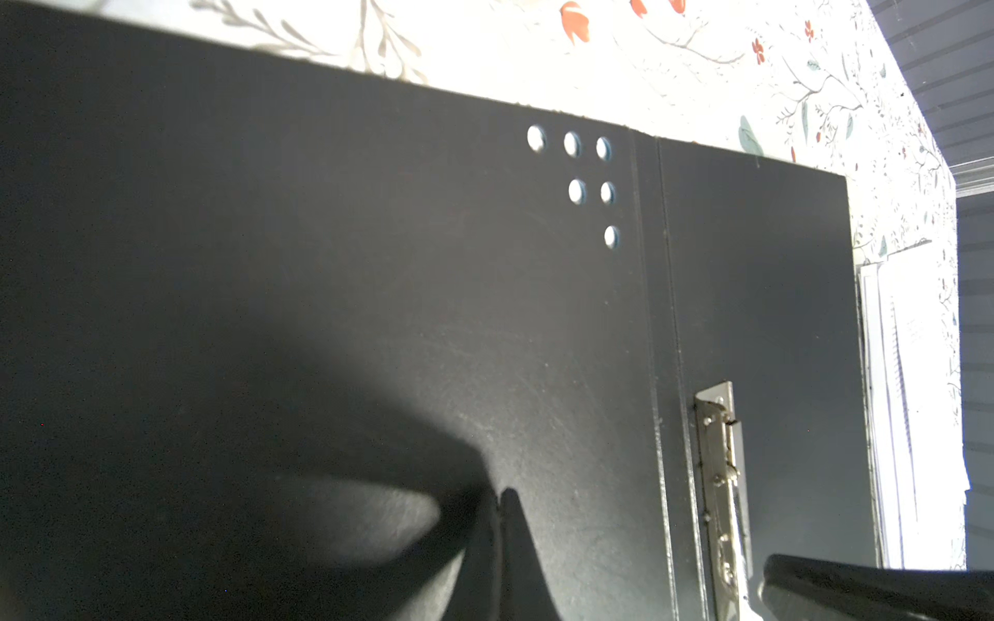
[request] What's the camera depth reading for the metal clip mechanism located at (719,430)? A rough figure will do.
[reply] 147 mm
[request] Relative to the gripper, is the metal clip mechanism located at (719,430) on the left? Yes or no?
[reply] no
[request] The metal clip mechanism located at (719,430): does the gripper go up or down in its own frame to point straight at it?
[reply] down
